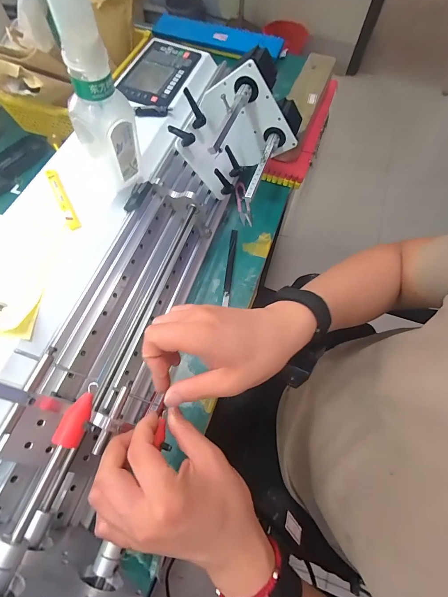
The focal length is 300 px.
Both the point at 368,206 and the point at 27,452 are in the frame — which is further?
the point at 368,206

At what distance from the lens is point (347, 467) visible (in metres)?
0.301

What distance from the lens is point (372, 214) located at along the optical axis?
1756 millimetres

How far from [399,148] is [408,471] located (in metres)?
1.896

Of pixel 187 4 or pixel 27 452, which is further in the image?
pixel 187 4

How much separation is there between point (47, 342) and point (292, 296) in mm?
270

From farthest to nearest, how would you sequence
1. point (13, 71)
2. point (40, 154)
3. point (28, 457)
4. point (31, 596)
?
point (40, 154)
point (13, 71)
point (28, 457)
point (31, 596)

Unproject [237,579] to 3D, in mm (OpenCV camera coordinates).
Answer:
(11, 231, 250)

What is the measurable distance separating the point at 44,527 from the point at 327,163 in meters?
1.811

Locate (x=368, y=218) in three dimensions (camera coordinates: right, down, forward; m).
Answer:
(0.854, -0.474, 1.766)

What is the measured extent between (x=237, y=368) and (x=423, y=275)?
252 mm

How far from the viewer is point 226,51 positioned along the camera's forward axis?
77.3cm

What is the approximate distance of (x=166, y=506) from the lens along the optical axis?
222 mm

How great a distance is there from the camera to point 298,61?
2.660 ft

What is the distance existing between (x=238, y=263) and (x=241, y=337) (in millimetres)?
273

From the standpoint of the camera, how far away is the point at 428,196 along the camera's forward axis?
161.5cm

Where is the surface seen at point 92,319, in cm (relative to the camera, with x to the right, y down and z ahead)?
(-15.2, 2.4, 34.6)

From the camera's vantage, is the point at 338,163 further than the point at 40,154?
Yes

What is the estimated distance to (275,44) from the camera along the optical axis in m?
0.809

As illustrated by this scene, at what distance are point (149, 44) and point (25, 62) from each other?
0.212 metres

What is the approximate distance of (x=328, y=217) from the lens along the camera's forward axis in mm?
1789

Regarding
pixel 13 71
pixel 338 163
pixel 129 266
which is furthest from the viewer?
pixel 338 163

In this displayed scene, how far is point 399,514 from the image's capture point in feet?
0.782
